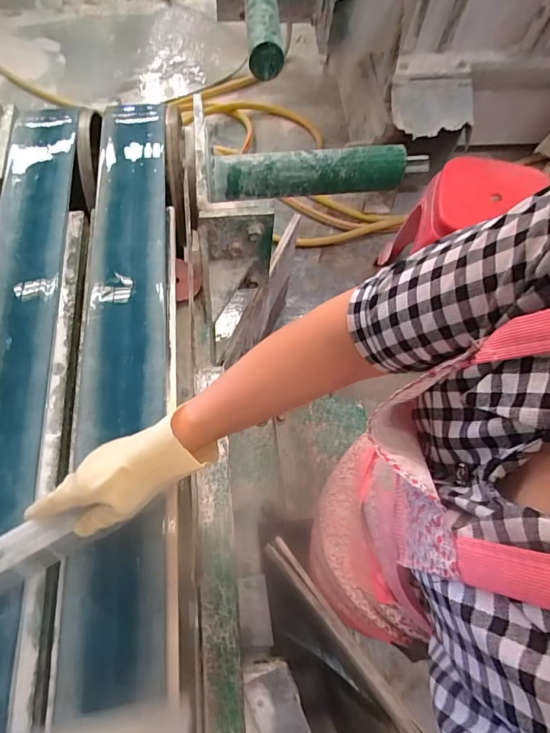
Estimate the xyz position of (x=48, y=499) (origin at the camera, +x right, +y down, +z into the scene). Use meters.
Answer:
(-0.209, 0.122, 0.358)

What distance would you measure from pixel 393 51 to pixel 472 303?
1.617m

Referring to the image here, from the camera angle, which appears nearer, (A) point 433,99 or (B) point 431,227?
(B) point 431,227

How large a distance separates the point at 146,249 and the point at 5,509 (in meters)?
0.422

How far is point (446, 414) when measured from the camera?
28.2 cm

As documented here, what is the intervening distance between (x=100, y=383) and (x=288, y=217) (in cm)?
141.6

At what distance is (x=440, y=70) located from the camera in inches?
60.73

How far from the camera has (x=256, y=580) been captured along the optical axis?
764 millimetres

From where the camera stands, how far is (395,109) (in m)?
1.503

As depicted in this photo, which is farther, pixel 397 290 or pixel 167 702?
pixel 167 702

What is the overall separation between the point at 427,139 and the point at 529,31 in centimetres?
47.3

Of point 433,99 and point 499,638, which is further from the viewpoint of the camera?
point 433,99

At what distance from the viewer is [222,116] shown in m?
2.001

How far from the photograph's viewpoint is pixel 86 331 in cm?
58.6

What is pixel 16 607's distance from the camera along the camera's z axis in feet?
1.397

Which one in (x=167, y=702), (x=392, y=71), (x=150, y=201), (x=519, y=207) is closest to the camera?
(x=519, y=207)

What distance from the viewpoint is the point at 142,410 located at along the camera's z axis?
0.531 m

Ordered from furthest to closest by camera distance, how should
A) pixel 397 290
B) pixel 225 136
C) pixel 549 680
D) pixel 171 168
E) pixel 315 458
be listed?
pixel 225 136 → pixel 315 458 → pixel 171 168 → pixel 397 290 → pixel 549 680

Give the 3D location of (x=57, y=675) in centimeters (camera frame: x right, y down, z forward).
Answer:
(-22.7, 32.3, 39.6)

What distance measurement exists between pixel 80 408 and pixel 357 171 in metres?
0.761

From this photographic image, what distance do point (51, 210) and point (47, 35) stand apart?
2197mm

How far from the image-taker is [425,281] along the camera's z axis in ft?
0.910

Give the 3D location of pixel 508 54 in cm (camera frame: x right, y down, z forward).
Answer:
(79.4, -107.3, 161.4)
